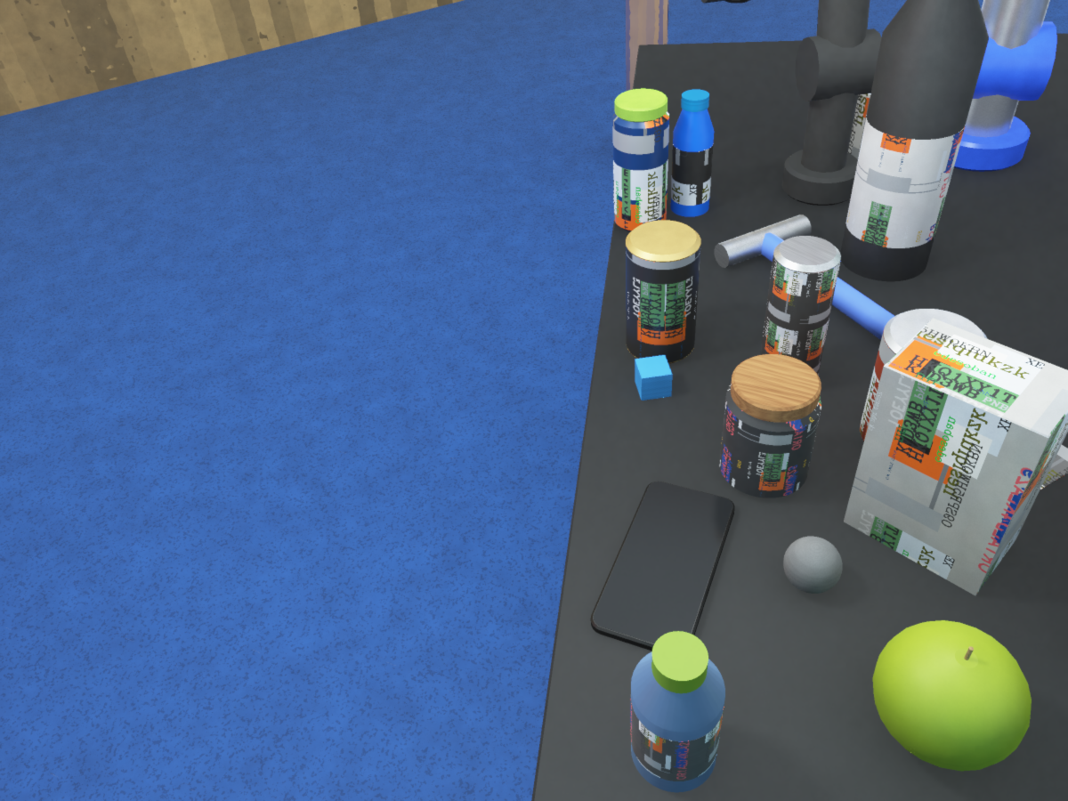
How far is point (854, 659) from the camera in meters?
0.563

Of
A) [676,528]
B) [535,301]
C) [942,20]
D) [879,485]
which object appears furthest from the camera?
[535,301]

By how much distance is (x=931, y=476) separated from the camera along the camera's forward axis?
563 mm

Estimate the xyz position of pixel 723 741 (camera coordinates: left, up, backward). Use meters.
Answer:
(-0.118, -0.213, -0.528)

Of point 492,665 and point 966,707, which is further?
point 492,665

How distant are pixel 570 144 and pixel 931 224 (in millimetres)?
1916

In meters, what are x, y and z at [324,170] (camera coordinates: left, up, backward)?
(0.652, 0.716, -2.626)

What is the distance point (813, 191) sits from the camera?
985 mm

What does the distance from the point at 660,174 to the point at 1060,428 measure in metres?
0.533

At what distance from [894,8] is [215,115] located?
2614mm

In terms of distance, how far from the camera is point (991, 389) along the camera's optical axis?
520 mm

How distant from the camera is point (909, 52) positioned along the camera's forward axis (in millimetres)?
733

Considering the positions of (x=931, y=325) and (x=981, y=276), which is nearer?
(x=931, y=325)

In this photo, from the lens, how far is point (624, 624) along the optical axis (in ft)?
1.924

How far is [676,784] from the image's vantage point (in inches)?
19.68

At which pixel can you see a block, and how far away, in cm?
(653,377), 75.1 cm

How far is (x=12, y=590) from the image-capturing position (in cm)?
148.4

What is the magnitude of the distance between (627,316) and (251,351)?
1.381 m
